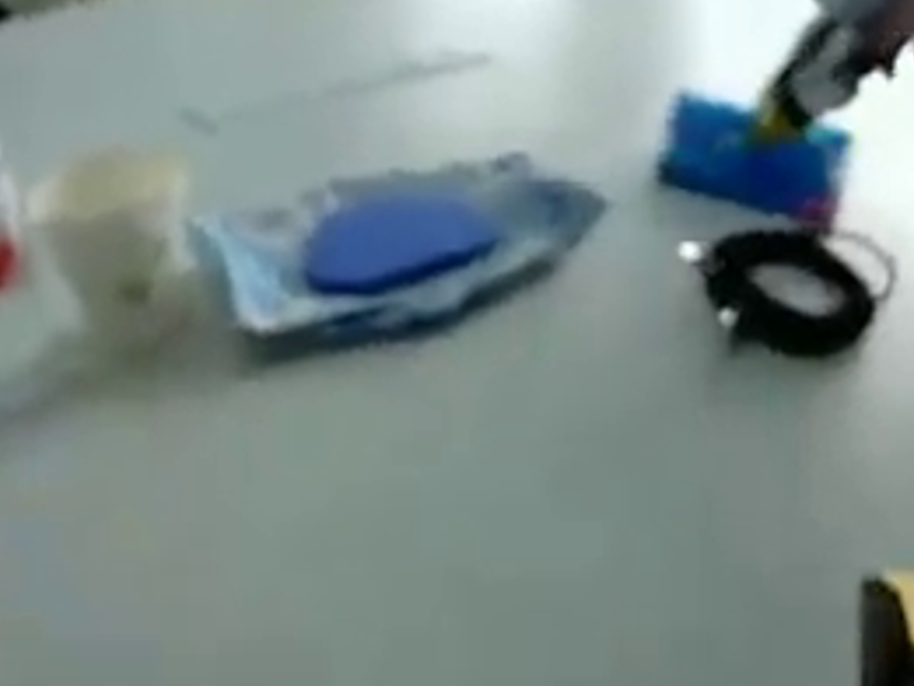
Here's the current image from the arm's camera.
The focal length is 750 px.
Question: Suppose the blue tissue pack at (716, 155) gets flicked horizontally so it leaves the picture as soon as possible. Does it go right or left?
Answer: right

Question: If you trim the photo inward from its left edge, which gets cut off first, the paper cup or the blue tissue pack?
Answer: the paper cup

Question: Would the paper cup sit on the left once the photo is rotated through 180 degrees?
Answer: no

